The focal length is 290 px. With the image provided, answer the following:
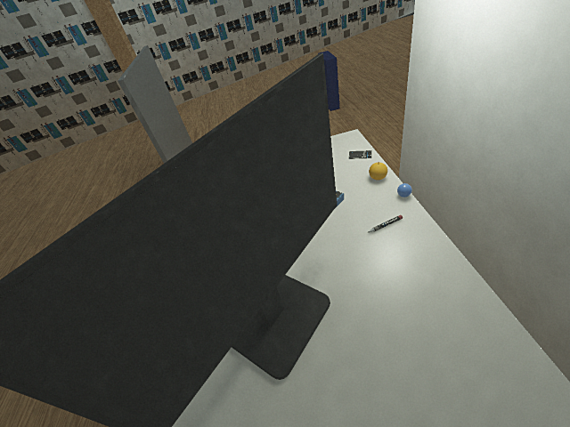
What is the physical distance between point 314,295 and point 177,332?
14.80 inches

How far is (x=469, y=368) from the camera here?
0.56 meters

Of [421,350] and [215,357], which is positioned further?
[421,350]

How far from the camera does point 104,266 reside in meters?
0.31

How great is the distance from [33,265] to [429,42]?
1191 millimetres

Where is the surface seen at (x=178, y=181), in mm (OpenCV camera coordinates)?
(-128, -39, 351)

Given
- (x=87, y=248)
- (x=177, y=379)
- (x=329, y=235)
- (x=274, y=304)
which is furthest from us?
(x=329, y=235)

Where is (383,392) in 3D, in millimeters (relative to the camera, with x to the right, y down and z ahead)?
(187, 341, 555)

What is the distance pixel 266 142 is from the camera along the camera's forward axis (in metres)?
0.46

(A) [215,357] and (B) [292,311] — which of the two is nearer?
(A) [215,357]

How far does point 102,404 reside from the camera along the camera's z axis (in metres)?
0.35

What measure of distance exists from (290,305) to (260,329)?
9.0 cm

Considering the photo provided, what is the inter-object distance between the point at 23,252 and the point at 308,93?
8.581 ft

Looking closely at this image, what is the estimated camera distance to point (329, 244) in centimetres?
84.0

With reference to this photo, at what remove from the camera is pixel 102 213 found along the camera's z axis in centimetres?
29.0

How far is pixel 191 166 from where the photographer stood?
361mm

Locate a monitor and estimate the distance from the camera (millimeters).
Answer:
[181, 269], 394 millimeters

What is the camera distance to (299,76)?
19.10 inches
